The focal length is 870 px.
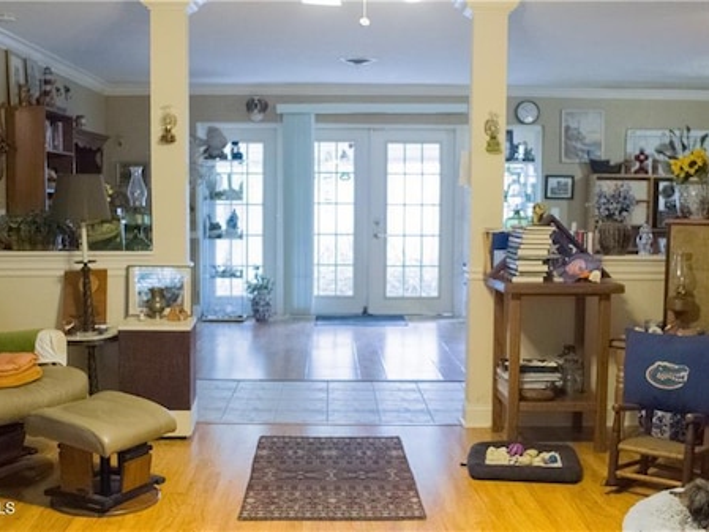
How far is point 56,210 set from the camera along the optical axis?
4.42 m

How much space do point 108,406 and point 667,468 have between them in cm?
244

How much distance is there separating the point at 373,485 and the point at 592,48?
3793mm

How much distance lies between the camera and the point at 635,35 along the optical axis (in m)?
5.60

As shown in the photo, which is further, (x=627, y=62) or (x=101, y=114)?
(x=101, y=114)

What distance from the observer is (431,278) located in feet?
28.6

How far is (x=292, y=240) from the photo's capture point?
848cm

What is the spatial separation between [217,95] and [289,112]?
2.37ft

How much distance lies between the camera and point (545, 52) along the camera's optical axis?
6265 millimetres

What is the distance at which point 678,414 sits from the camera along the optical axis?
3.59 metres

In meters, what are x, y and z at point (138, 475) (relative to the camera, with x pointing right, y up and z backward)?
(-0.86, -0.84, -3.45)

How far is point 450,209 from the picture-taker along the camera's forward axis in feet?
28.3

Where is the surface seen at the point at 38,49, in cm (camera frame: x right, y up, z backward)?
(-224, 153, -613)

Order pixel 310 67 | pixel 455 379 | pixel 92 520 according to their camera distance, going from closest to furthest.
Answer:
pixel 92 520 < pixel 455 379 < pixel 310 67

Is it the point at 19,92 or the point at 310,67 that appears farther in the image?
the point at 310,67

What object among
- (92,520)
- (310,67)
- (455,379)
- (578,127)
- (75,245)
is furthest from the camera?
(578,127)

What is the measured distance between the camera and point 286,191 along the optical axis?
846 centimetres

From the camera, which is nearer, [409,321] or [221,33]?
[221,33]

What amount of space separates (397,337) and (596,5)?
3488 mm

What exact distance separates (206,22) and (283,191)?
3271 mm

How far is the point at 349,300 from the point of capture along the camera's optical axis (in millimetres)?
8711

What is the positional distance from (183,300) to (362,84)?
4373 millimetres

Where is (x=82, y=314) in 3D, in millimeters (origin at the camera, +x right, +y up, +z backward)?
(-1389, -250, -4434)
